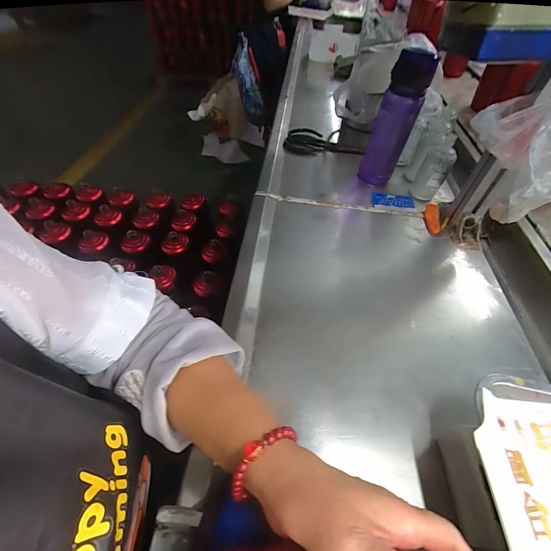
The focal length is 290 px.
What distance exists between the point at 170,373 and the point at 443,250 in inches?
20.25

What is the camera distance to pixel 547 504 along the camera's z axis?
23.8cm

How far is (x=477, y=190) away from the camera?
19.14 inches

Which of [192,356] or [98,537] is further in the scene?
[192,356]

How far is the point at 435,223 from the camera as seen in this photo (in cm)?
53.9

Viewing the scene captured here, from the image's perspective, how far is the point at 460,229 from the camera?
52.2 cm

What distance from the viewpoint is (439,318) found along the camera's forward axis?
504mm

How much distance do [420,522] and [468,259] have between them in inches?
17.70

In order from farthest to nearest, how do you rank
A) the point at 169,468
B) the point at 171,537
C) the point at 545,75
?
the point at 545,75, the point at 169,468, the point at 171,537

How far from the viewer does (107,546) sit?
174 mm

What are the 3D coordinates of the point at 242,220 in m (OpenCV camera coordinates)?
(-0.092, -0.154, 0.794)

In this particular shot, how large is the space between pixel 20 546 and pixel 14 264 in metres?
0.147

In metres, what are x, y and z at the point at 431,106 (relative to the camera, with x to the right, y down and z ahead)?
(0.346, -0.377, 0.638)

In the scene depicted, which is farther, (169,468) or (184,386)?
(169,468)

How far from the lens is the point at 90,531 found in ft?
0.551

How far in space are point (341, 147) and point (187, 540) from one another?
771 mm

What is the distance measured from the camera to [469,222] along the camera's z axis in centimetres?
52.0

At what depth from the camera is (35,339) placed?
0.641 ft

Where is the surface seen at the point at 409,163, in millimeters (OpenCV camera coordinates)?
(310, -258, 662)

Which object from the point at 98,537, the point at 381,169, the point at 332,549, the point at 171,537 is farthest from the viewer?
the point at 381,169

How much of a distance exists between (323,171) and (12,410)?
0.645m

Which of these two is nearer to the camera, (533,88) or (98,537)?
(98,537)

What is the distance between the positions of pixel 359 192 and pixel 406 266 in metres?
0.186
